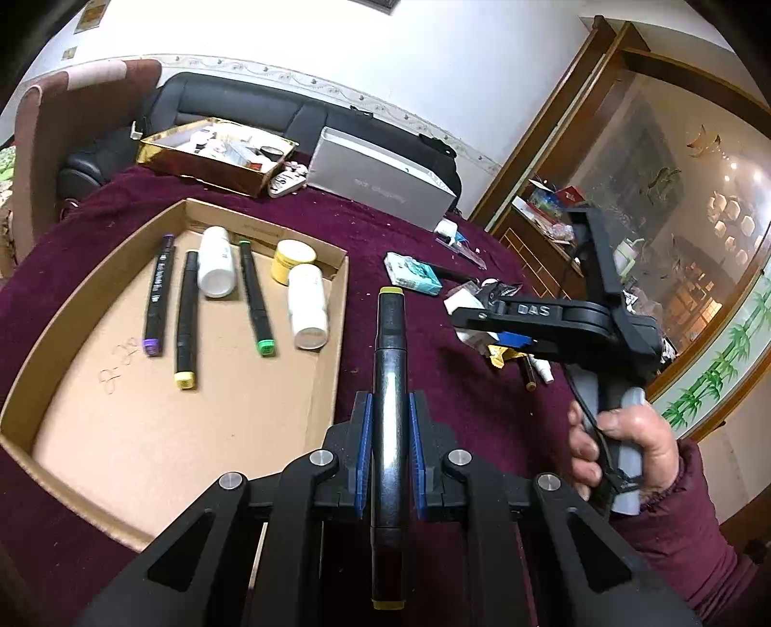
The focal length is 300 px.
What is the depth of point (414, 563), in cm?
15.3
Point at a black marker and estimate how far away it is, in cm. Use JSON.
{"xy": [388, 367], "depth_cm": 12.1}
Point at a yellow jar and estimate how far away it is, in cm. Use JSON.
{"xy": [292, 261], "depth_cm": 26.6}
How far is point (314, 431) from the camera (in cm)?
17.8
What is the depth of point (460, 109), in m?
1.431
